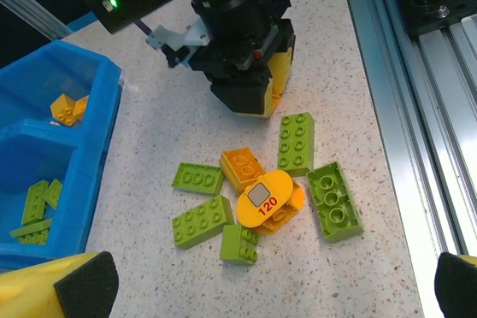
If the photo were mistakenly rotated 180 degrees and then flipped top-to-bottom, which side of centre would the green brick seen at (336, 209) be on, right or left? left
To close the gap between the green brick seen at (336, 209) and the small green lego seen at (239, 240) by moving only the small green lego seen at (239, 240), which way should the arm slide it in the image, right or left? right
